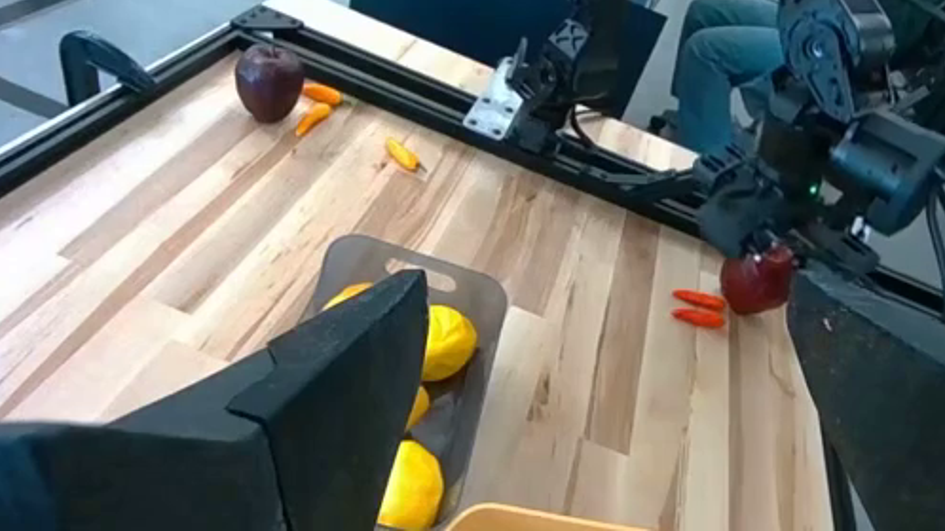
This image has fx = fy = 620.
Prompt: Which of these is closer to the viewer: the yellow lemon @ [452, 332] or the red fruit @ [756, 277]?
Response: The yellow lemon

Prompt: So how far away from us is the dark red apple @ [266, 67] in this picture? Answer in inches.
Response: 23.9 inches

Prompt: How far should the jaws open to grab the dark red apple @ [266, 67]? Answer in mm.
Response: 63 millimeters

